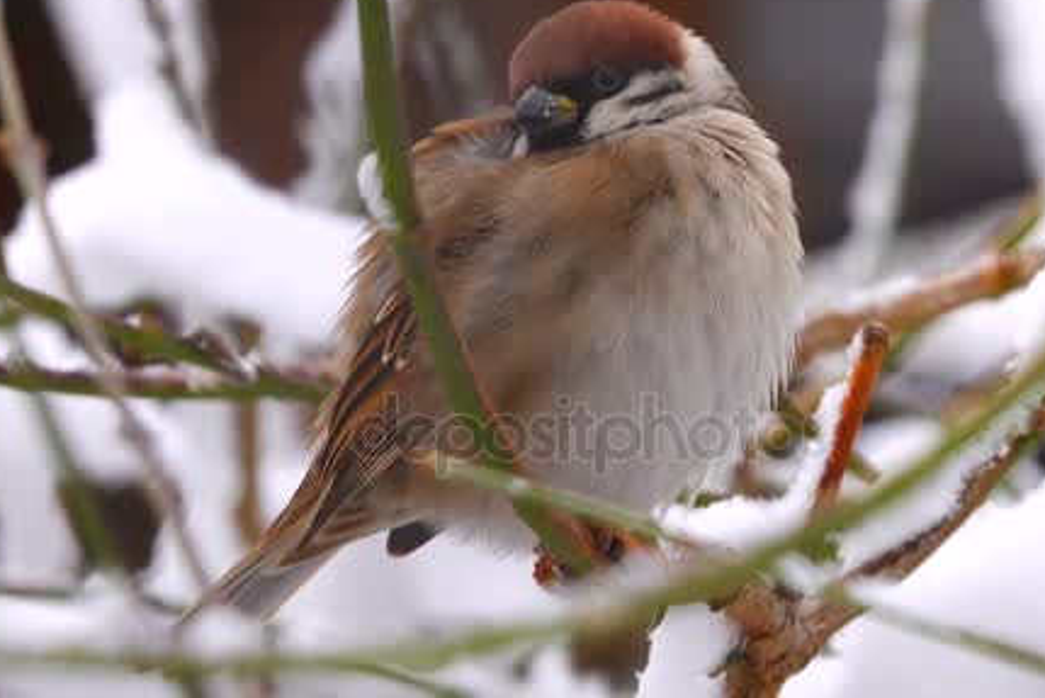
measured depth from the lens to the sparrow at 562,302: 37 centimeters
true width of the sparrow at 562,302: 6 centimeters
